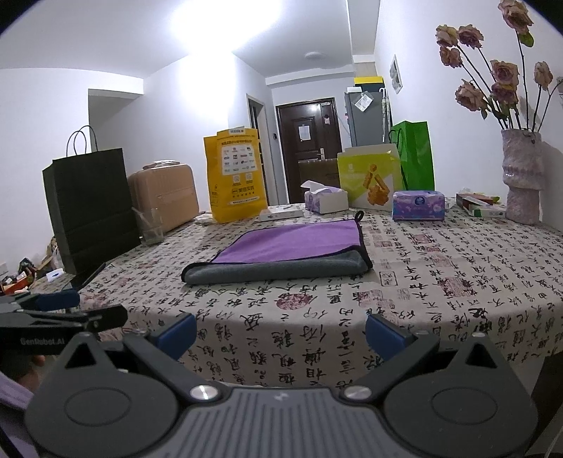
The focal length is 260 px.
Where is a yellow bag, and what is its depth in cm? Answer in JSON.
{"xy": [235, 181], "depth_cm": 81.5}
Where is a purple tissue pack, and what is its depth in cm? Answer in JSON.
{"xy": [411, 205], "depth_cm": 56.8}
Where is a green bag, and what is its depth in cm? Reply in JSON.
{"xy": [411, 137], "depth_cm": 65.4}
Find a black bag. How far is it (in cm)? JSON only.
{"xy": [87, 188], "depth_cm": 55.6}
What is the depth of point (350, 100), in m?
2.858
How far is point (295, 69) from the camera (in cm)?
387.5
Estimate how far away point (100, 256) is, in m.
0.612
